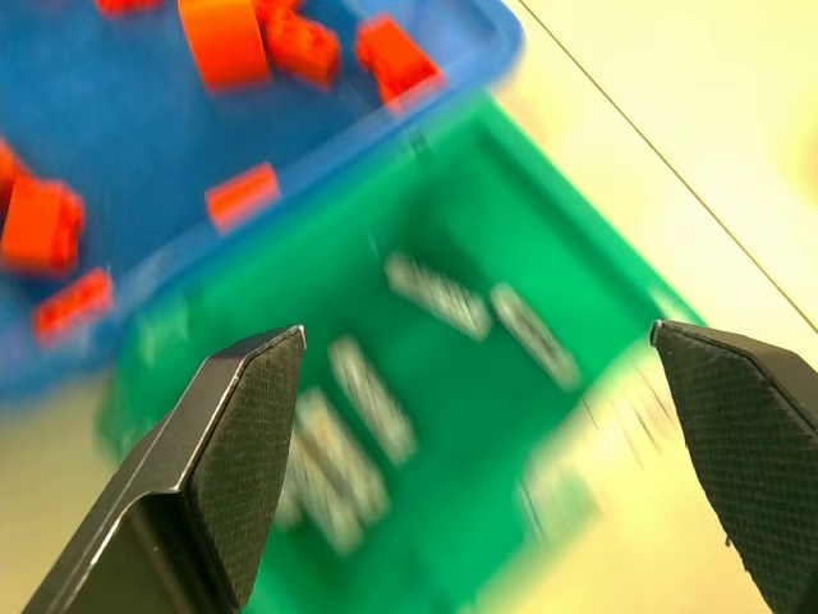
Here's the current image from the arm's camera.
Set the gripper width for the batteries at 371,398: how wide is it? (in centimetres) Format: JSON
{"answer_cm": 1.5}
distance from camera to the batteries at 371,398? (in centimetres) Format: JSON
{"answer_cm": 20.3}
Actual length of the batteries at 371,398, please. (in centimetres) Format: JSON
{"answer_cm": 5.4}
